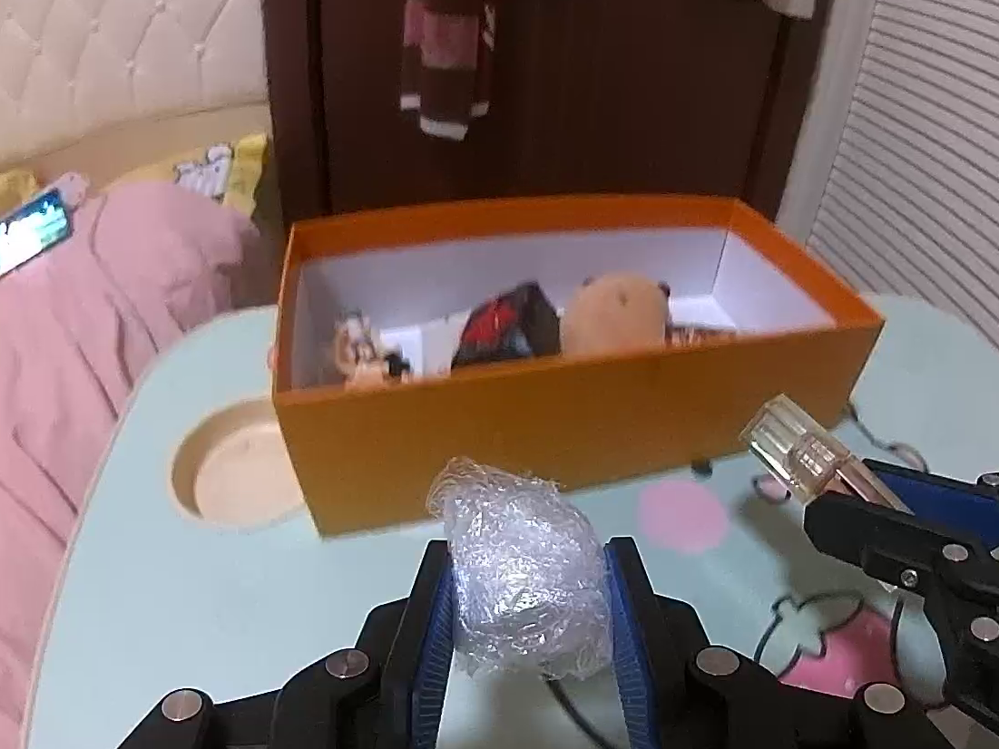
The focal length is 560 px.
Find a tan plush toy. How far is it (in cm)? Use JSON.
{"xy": [618, 318], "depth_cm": 24.3}
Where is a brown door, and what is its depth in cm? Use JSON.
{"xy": [604, 24], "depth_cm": 60.9}
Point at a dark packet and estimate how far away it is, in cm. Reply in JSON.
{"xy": [509, 332], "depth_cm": 21.5}
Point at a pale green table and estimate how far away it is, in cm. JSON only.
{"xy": [187, 613], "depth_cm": 15.9}
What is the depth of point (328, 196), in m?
0.72
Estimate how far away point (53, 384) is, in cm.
32.8
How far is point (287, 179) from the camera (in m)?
0.68
